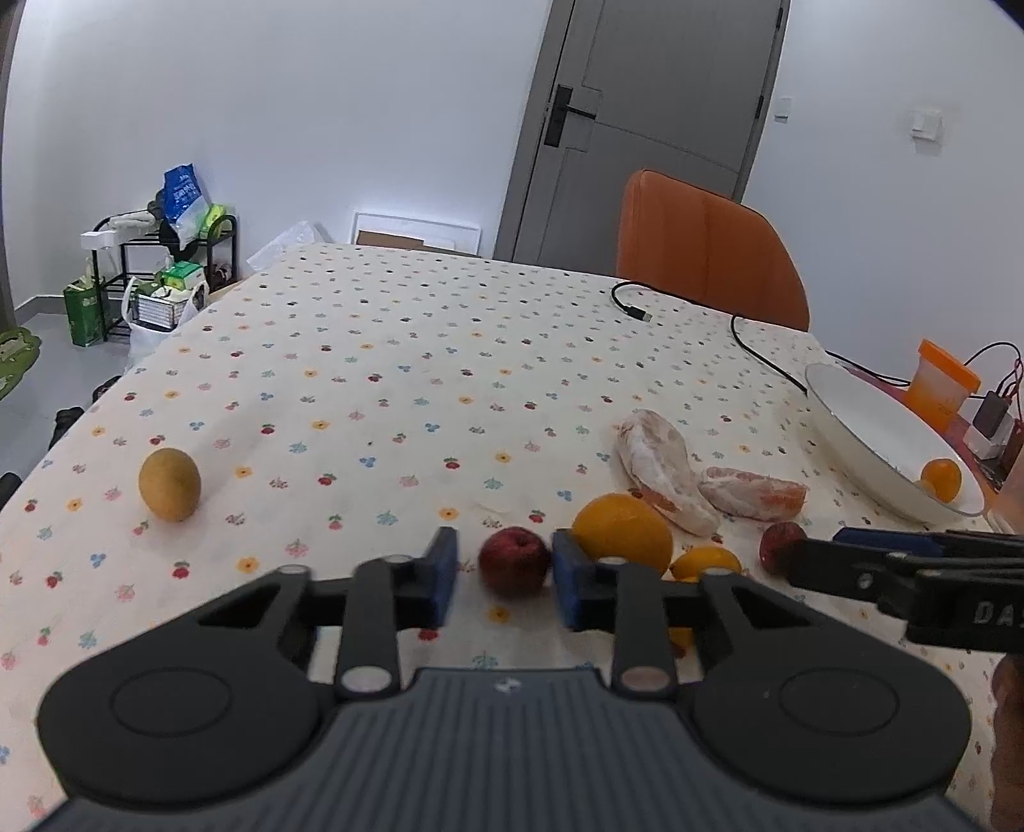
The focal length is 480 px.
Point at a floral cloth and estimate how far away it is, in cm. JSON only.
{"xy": [384, 358], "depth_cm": 29.0}
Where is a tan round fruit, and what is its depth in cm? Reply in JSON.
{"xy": [170, 484], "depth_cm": 14.3}
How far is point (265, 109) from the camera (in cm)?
128.6
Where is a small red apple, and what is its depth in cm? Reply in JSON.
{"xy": [516, 560], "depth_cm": 15.7}
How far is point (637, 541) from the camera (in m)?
0.156
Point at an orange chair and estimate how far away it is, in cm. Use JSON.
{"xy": [704, 249], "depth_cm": 72.4}
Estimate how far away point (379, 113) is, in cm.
136.8
